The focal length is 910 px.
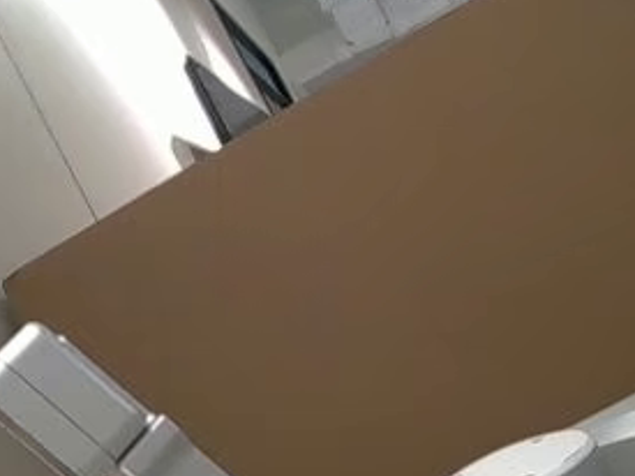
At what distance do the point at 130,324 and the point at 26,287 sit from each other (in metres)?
0.110

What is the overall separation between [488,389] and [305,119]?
0.907 ft

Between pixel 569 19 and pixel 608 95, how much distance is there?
70 millimetres

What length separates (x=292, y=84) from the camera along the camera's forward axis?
4961 millimetres

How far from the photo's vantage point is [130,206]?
83.3 centimetres

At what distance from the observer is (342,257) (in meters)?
0.779

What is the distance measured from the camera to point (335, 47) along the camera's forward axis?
4.887 metres

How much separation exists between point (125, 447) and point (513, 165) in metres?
0.560

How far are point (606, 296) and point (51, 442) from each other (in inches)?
22.70

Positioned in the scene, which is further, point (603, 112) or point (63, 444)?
point (603, 112)

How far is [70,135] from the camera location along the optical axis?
4.577 feet

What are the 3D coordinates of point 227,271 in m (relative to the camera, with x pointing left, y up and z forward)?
(0.079, -0.030, 0.805)

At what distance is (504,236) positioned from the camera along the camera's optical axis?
2.452 ft

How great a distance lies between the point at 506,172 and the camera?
2.454ft

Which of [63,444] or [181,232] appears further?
[181,232]

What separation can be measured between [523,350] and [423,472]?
13.3cm

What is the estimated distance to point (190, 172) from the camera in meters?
0.815

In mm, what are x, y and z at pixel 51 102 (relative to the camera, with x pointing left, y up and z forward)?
(399, 203, 1387)

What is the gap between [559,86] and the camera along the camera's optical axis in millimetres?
739

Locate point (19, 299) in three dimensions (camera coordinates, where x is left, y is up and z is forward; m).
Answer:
(0.278, -0.057, 0.856)
